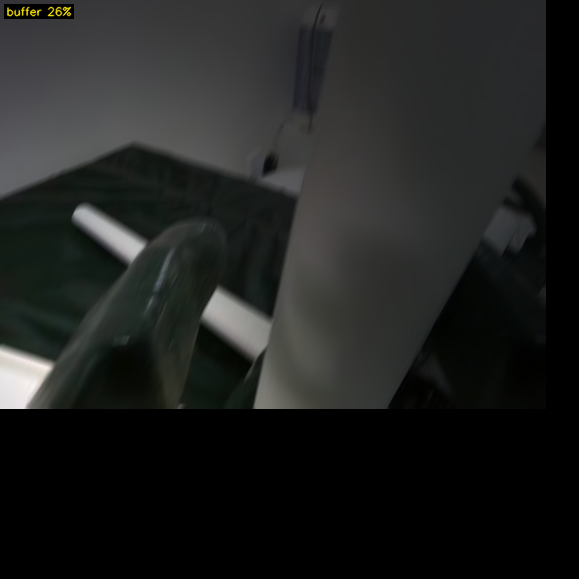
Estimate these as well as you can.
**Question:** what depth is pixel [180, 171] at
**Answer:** 23.0 inches.

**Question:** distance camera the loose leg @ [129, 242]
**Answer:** 14.9 inches.

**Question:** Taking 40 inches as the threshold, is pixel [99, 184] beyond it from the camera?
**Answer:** No.

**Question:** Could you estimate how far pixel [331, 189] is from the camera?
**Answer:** 2.4 inches.

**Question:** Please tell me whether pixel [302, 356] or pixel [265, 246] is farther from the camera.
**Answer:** Pixel [265, 246].

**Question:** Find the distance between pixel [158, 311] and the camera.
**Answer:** 2.4 inches.

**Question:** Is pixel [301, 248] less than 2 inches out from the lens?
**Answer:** No.

